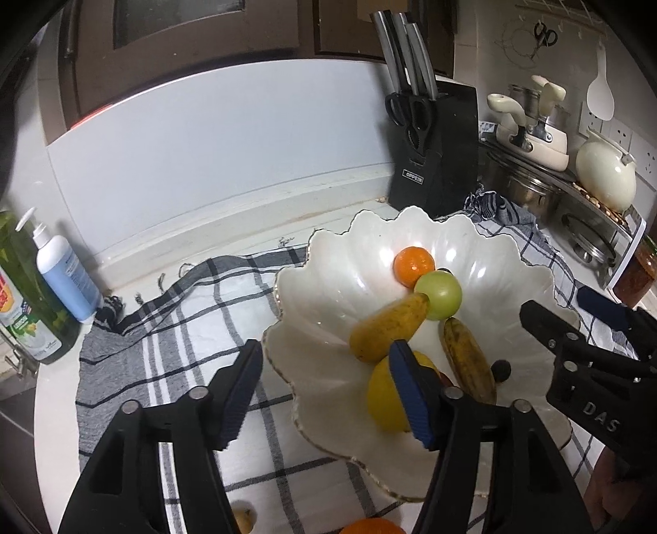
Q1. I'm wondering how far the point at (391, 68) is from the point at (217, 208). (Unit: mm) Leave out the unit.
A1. 320

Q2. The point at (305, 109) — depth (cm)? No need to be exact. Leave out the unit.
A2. 29

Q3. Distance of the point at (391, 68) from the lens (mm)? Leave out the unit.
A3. 249

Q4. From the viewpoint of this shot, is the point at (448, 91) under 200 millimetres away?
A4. No

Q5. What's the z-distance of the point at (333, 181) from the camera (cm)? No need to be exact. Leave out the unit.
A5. 39

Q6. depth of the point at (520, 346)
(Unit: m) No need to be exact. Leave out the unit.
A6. 0.20

